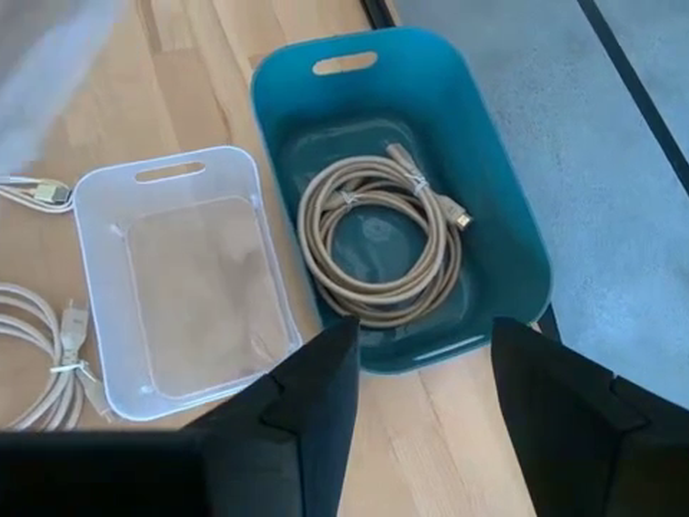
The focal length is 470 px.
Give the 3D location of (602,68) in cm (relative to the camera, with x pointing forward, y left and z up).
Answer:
(163.6, -95.3, 70.4)

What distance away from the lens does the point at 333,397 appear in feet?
0.251

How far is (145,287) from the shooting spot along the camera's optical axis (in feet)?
1.445

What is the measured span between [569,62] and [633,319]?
943 millimetres

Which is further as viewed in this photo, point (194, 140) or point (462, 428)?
point (194, 140)

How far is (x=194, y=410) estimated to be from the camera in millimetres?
416

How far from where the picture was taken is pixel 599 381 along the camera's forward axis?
70mm

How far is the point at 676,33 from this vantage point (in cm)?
172.9

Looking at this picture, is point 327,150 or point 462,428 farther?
point 327,150

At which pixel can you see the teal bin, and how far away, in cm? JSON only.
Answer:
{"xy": [494, 256], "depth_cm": 42.2}

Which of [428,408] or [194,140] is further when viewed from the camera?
[194,140]

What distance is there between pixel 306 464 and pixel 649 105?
2017 mm

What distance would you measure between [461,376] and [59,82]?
19.23 inches

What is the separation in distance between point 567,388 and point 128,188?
1.358 feet

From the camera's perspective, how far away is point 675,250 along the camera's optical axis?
4.846 feet

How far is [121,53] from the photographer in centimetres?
49.7

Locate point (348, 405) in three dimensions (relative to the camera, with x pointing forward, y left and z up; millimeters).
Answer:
(90, -1, -28)

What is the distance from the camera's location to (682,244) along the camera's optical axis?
1.486 metres
